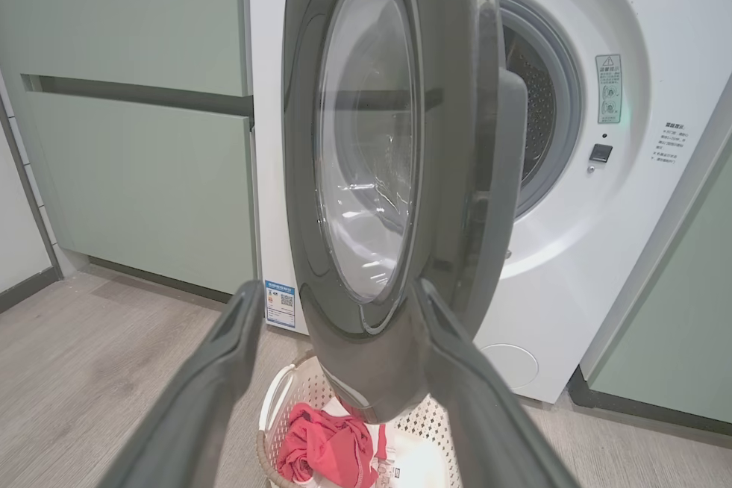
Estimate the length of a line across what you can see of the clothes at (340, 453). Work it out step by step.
Physical span ~ 11.9 cm
Opposite edges: (285, 437), (371, 463)
Span in the image = sqrt((371 - 285)**2 + (463 - 437)**2) = 90 px
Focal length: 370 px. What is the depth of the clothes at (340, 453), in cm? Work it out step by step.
Distance from the camera = focal length * physical span / span in the image = 370 * 11.9 / 90 = 48.9 cm
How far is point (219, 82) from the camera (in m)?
0.569
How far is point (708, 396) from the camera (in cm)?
57.8
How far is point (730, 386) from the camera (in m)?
0.557
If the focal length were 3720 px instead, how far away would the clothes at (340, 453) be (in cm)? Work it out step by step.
Distance from the camera = focal length * physical span / span in the image = 3720 * 11.9 / 90 = 491.9 cm
